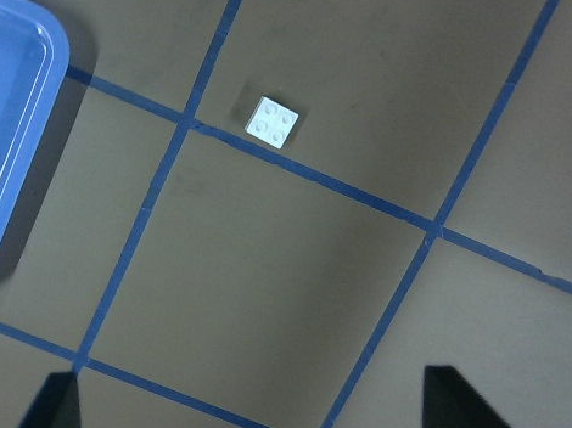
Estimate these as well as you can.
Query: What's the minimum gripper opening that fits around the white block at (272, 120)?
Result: Approx. 33mm.
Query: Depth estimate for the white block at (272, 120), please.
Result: Approx. 455mm.
